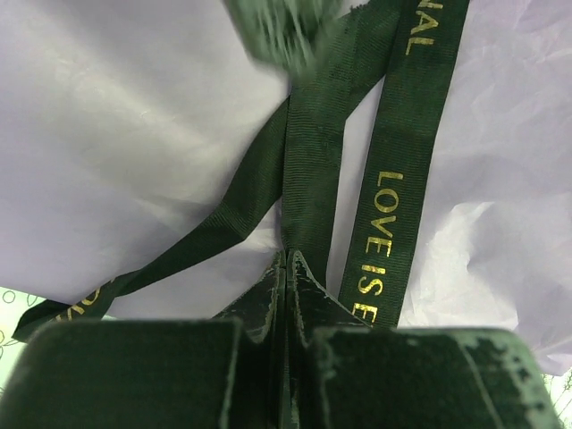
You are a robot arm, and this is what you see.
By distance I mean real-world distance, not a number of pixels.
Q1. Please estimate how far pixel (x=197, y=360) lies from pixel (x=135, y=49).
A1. Close to 5 in.

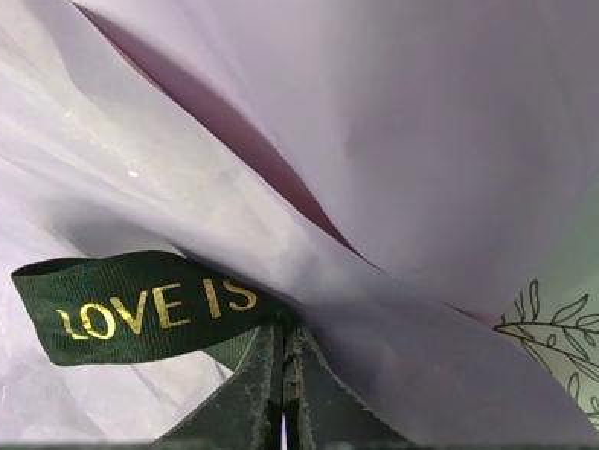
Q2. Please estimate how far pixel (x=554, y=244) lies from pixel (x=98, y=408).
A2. Close to 7 in.

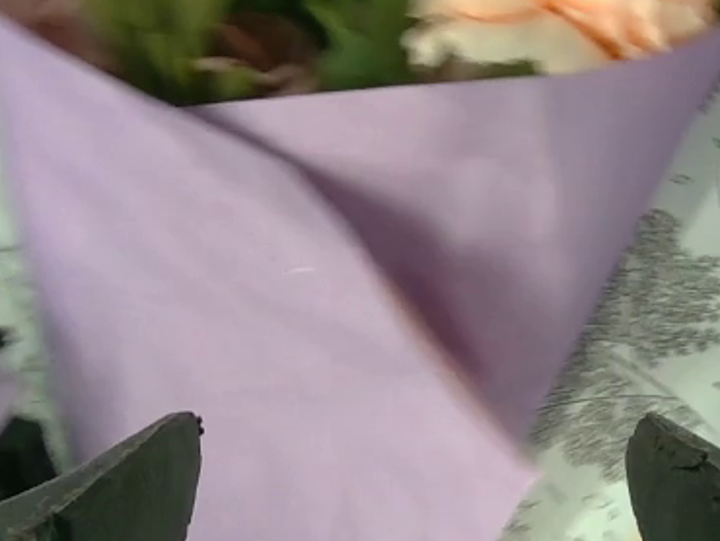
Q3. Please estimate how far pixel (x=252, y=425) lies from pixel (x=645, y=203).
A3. Close to 6 in.

